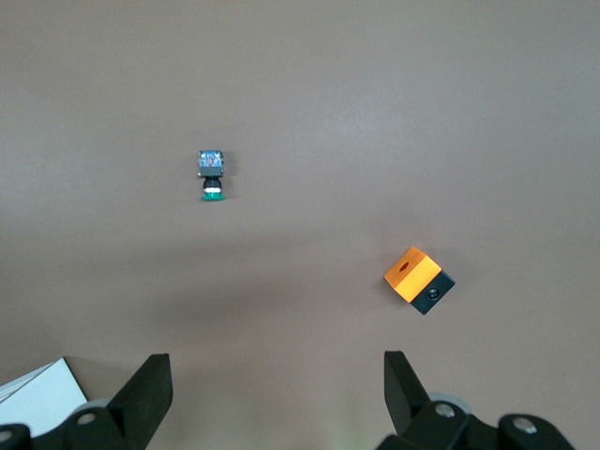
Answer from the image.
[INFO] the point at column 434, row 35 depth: 56.8 cm
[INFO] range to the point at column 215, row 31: 56.9 cm
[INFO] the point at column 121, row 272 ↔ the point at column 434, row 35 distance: 65.0 cm
